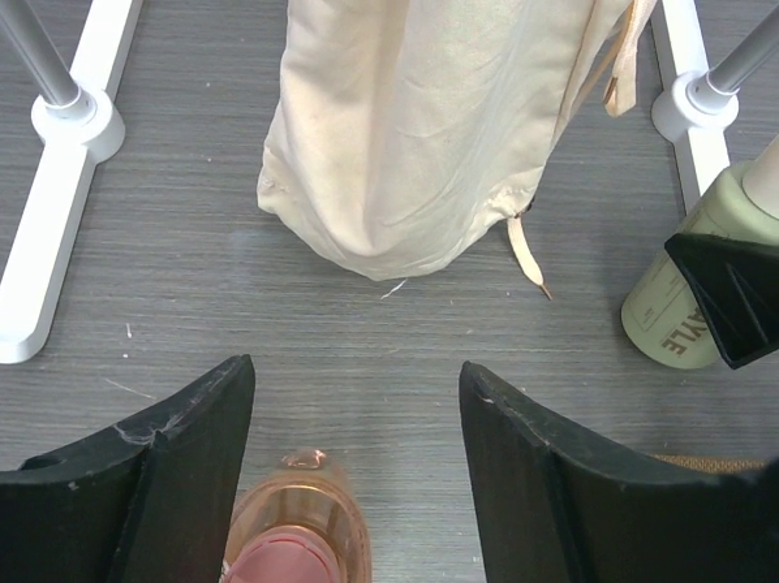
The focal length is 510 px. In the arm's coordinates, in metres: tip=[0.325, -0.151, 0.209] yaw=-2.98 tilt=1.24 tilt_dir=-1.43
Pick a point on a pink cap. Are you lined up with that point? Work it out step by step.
Pink cap: pixel (282, 579)
Where the gripper would land, going straight down: (336, 445)
Error right in the picture ≈ -0.018 m
Error up in the picture ≈ -0.055 m
Picture right, in the arm's axes = (cos(yaw), sin(yaw)) = (cos(-2.98), sin(-2.98)) = (-0.987, -0.161)
Picture up, in the arm's axes = (-sin(yaw), cos(yaw)) = (0.161, -0.987)
Move = error right * picture right + error up * picture up = -0.018 * (-0.987, -0.161) + (-0.055) * (0.161, -0.987) = (0.009, 0.057) m
Goal = tip + move = (0.325, -0.151) + (0.009, 0.057) = (0.334, -0.094) m
Distance to move = sqrt(0.009^2 + 0.057^2) = 0.058 m
Lined up (within 0.02 m)? 0.058 >= 0.02, so no
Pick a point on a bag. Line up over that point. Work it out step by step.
Bag: pixel (424, 111)
Where the gripper would land, going straight down: (336, 445)
Error right in the picture ≈ 0.019 m
Error up in the picture ≈ 0.077 m
Picture right, in the arm's axes = (cos(yaw), sin(yaw)) = (cos(-2.98), sin(-2.98)) = (-0.987, -0.161)
Picture up, in the arm's axes = (-sin(yaw), cos(yaw)) = (0.161, -0.987)
Move = error right * picture right + error up * picture up = 0.019 * (-0.987, -0.161) + 0.077 * (0.161, -0.987) = (-0.006, -0.079) m
Goal = tip + move = (0.325, -0.151) + (-0.006, -0.079) = (0.319, -0.230) m
Distance to move = sqrt((-0.006)^2 + (-0.079)^2) = 0.079 m
Lined up to begin with (within 0.02 m)? 0.079 >= 0.02, so no
